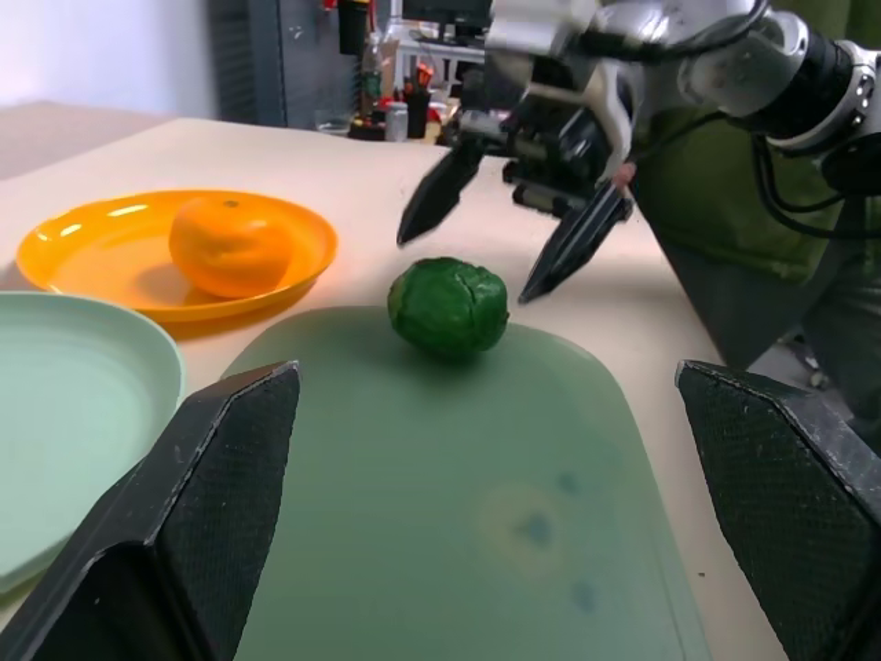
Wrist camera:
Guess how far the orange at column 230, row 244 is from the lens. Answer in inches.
Roughly 12.0 inches.
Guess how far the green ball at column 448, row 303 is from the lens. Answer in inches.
Roughly 10.6 inches.
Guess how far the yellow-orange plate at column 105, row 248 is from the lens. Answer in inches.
Roughly 14.5 inches.
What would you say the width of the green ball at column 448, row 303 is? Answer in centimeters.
Roughly 6.2 centimeters.
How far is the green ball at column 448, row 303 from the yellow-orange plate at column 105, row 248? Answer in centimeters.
Roughly 25.7 centimeters.
